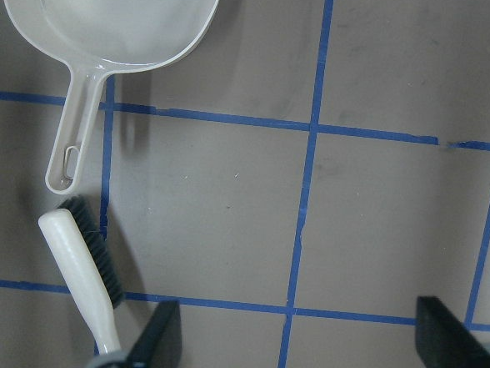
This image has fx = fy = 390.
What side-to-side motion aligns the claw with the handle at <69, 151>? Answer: Approximately 212 millimeters to the left.
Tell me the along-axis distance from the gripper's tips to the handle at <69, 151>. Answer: The handle at <69, 151> is 232 millimeters ahead.
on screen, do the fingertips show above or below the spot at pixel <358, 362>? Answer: In the picture, the fingertips are above the spot at pixel <358, 362>.
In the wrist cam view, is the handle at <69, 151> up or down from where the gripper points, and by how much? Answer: Around 53 millimeters up, I think.
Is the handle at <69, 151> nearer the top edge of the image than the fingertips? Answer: Yes.
